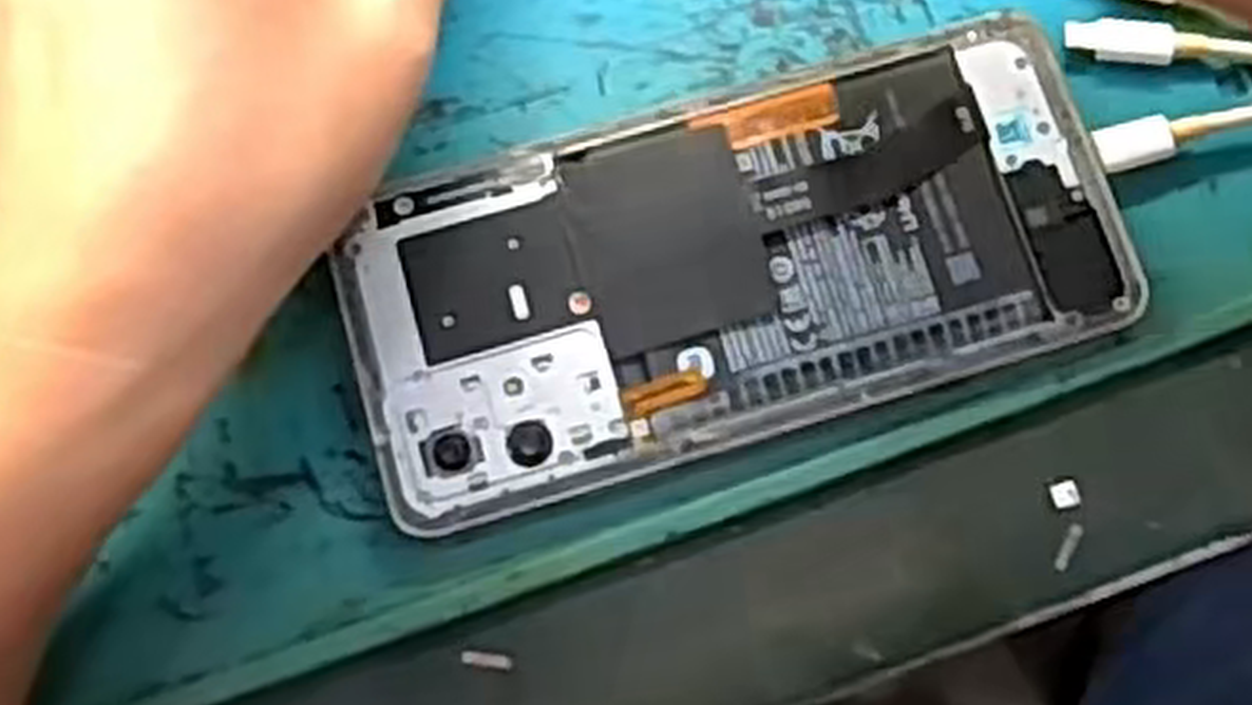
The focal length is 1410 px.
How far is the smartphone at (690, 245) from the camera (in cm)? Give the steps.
Opposite edges: (359, 385), (1104, 157)
Physical size across the view: about 16.6 cm
Apparent size = sqrt((1104 - 359)^2 + (385 - 157)^2) = 779 px
Depth = focal length * physical size / apparent size = 1410 * 16.6 / 779 = 30.0 cm
